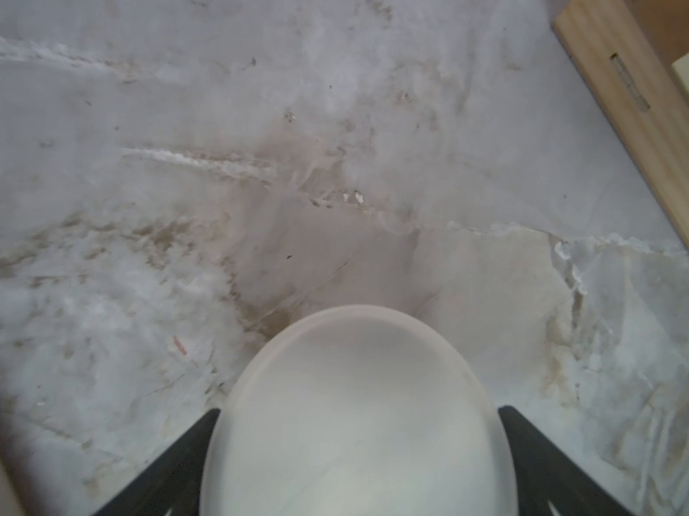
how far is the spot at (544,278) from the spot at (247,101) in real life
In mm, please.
I'd say 152 mm.
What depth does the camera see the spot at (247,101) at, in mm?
It's roughly 134 mm from the lens.
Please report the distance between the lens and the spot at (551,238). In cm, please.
Around 12.6 cm.
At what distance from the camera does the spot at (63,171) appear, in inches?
5.3 in or so.
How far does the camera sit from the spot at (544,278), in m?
The spot at (544,278) sits about 0.126 m away.
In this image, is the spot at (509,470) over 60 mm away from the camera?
yes
